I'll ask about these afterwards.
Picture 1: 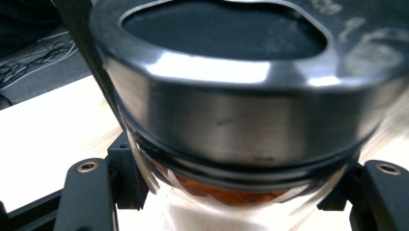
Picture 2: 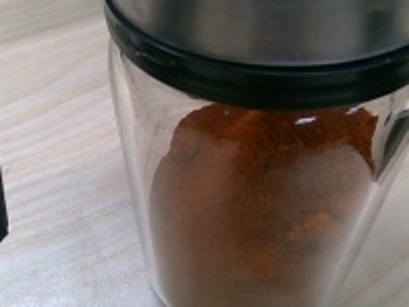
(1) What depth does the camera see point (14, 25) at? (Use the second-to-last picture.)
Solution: 5.2 feet
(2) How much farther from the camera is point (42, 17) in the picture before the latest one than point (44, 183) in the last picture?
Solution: 5.1 feet
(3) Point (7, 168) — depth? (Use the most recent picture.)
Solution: 0.6 feet
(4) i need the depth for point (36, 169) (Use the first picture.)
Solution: 0.9 feet
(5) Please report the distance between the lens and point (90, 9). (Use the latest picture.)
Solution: 0.9 feet
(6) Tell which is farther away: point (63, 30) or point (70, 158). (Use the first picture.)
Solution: Point (63, 30)
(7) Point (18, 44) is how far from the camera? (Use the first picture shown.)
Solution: 5.5 feet
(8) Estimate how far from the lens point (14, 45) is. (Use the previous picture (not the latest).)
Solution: 5.4 feet
